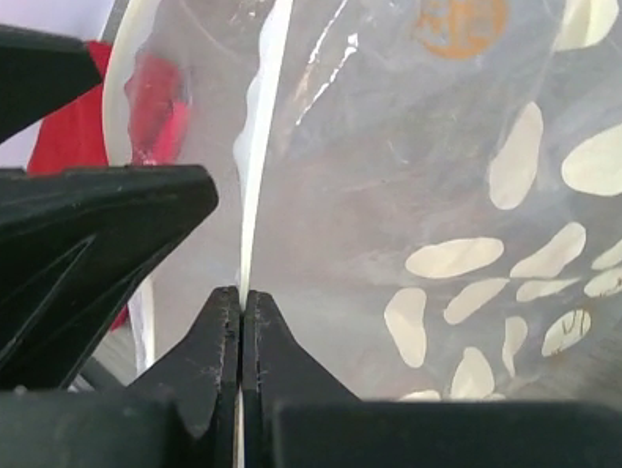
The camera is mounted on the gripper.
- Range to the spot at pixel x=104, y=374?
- 557 millimetres
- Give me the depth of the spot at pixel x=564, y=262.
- 326 millimetres
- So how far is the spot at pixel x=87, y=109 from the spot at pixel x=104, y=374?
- 248 millimetres
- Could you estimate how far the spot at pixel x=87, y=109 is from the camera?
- 565 millimetres
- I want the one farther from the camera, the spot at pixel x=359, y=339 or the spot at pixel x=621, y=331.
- the spot at pixel x=621, y=331
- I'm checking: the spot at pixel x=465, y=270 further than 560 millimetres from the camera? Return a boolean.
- false
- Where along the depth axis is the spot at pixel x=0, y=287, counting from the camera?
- 113 millimetres
